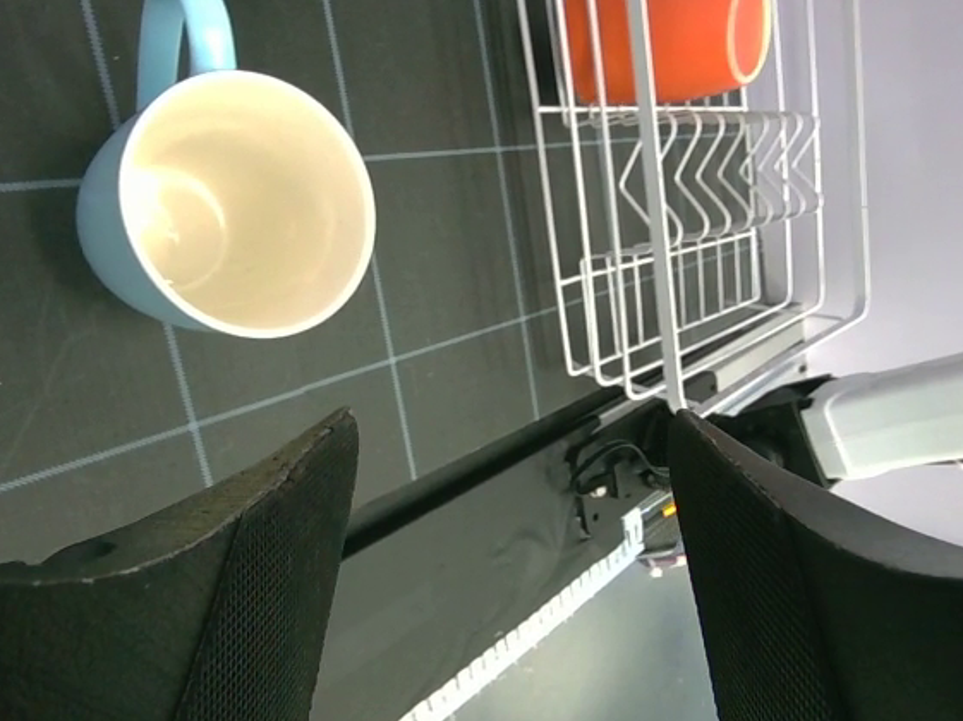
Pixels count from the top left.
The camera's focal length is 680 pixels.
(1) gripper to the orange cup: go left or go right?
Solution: right
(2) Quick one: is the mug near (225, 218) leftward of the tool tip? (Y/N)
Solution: Y.
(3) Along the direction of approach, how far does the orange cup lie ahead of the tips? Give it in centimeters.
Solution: 27.2
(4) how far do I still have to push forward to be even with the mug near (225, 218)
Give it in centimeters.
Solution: 15.3
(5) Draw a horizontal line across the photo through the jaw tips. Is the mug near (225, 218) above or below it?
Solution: Above.
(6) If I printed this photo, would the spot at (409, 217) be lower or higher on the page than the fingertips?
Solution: Higher.
